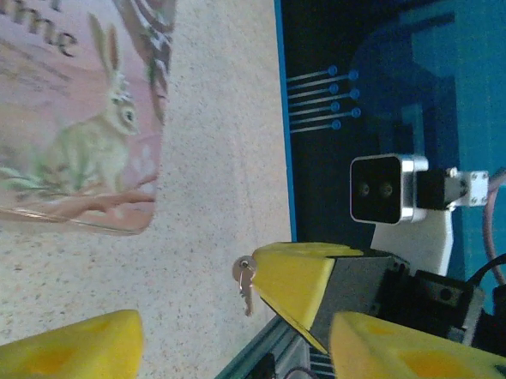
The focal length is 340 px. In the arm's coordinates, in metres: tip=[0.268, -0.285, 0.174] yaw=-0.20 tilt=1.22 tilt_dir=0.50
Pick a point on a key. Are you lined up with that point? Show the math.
Key: at (244, 287)
Where the gripper would land if it went straight down: left of the picture
Offset right in the picture ≈ 0.065 m
Offset up in the picture ≈ 0.006 m
Picture right, in the arm's axes = (cos(yaw), sin(yaw)) = (cos(-0.20), sin(-0.20)) = (0.980, -0.199)
Picture up, in the arm's axes = (-sin(yaw), cos(yaw)) = (0.199, 0.980)
Move = offset right × picture right + offset up × picture up = 0.065 × (0.980, -0.199) + 0.006 × (0.199, 0.980) = (0.065, -0.007) m
New position = tip + move = (0.268, -0.285) + (0.065, -0.007) = (0.333, -0.292) m
Length of the move = √(0.065² + (-0.007)²) = 0.065 m
Lined up (within 0.02 m)? 0.065 ≥ 0.02, so no
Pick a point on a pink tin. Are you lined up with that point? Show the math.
Pink tin: at (51, 111)
Where the gripper would land if it went straight down: left of the picture
Offset right in the picture ≈ -0.010 m, ignoring height (the point only appears right of the landing spot because of the viewpoint)
Offset up in the picture ≈ 0.076 m
Picture right, in the arm's axes = (cos(yaw), sin(yaw)) = (cos(-0.20), sin(-0.20)) = (0.980, -0.199)
Picture up, in the arm's axes = (-sin(yaw), cos(yaw)) = (0.199, 0.980)
Move = offset right × picture right + offset up × picture up = -0.010 × (0.980, -0.199) + 0.076 × (0.199, 0.980) = (0.005, 0.076) m
New position = tip + move = (0.268, -0.285) + (0.005, 0.076) = (0.273, -0.209) m
Length of the move = √(0.005² + 0.076²) = 0.076 m
Lined up (within 0.02 m)? 0.076 ≥ 0.02, so no
